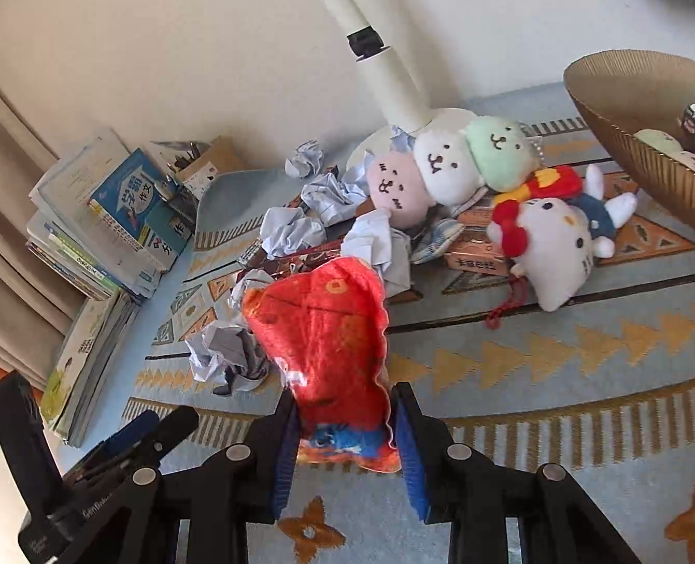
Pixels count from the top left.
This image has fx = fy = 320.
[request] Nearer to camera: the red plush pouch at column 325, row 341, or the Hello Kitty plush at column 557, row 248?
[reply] The red plush pouch
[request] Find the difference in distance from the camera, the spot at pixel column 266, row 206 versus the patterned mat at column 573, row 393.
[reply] 12.8 in
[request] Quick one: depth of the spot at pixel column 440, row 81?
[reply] 13.3 in
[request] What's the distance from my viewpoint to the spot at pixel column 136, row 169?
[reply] 18.5 in
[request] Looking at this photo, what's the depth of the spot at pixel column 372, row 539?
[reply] 4.5 in
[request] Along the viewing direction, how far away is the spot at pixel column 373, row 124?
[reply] 15.9 in
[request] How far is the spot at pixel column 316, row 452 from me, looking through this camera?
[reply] 4.3 in
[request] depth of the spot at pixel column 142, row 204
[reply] 19.0 in
